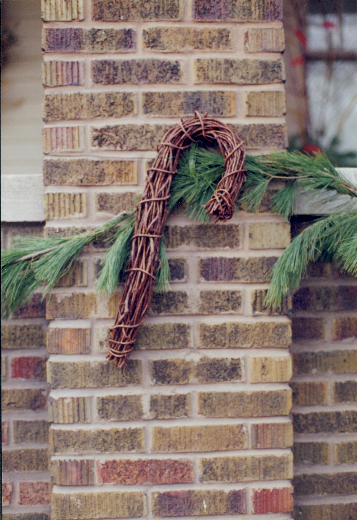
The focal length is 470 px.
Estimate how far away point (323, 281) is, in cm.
112.4
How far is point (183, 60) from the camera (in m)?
0.994
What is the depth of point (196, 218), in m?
1.005
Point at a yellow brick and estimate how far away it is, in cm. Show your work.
Position in the image: (270, 369)
Opposite edges: (249, 370), (292, 368)
Size in pixels = sqrt((292 - 249)**2 + (370 - 368)**2) = 43 px
Real size ~ 9.2 cm
Distance from the camera = focal length * real size / size in pixels = 470 * 9.2 / 43 = 100.6 cm
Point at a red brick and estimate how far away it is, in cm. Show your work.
Position in the image: (146, 471)
Opposite edges: (97, 471), (193, 471)
Size in pixels = 193 - 97 = 96 px
Real size ~ 20.1 cm
Distance from the camera = focal length * real size / size in pixels = 470 * 20.1 / 96 = 98.4 cm
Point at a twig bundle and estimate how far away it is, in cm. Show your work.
Position in the image: (159, 212)
Opposite edges: (107, 356), (215, 121)
Size in pixels = sqrt((215 - 107)**2 + (356 - 121)**2) = 259 px
Real size ~ 52.2 cm
Distance from the camera = focal length * real size / size in pixels = 470 * 52.2 / 259 = 94.7 cm
